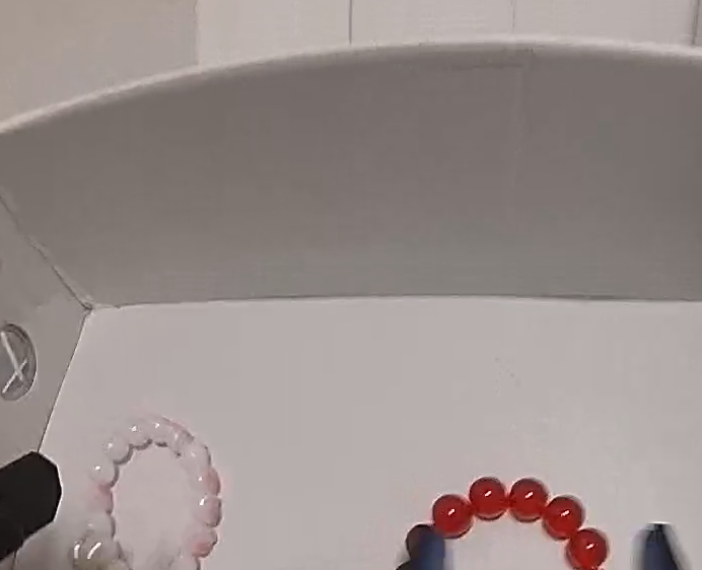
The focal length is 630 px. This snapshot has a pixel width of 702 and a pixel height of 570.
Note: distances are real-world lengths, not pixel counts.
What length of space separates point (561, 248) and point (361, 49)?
109 millimetres

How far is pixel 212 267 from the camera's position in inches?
11.09

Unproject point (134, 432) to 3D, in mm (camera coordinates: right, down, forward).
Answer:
(-101, 60, 266)

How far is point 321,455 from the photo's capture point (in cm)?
23.6

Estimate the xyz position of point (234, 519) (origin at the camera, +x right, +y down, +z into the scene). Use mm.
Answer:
(-49, 87, 228)

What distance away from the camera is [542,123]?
19.0 cm

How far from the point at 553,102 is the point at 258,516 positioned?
0.589 ft

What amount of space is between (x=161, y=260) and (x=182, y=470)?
0.309ft

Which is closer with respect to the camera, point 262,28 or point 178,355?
point 178,355

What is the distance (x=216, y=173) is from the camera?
0.776 ft

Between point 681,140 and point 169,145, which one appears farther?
point 169,145

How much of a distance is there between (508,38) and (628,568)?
0.577 ft

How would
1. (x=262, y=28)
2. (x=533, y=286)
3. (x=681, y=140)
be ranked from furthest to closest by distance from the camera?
(x=262, y=28) → (x=533, y=286) → (x=681, y=140)

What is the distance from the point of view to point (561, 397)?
0.736 ft

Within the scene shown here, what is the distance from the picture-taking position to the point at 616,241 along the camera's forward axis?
0.22 meters

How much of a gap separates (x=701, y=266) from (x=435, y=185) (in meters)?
0.11

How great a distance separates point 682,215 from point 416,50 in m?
0.11

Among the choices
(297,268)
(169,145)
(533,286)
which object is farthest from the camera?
(297,268)

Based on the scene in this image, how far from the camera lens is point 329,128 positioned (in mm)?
211

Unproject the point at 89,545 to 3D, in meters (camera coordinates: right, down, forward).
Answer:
(-0.121, 0.102, 0.239)

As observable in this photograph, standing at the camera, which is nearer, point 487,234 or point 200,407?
point 487,234

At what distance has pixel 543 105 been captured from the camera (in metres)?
0.18

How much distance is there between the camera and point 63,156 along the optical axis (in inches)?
9.49
